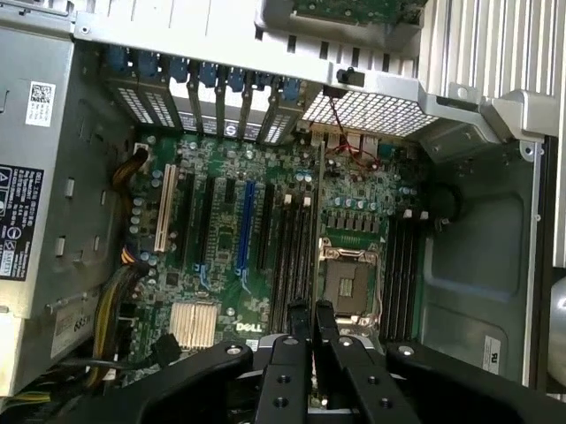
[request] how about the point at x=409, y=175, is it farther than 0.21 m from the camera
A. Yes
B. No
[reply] A.
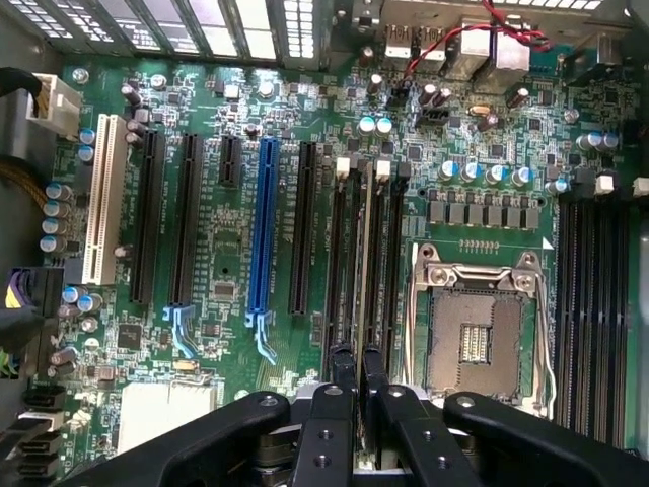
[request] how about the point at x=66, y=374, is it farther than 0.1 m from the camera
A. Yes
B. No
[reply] A.
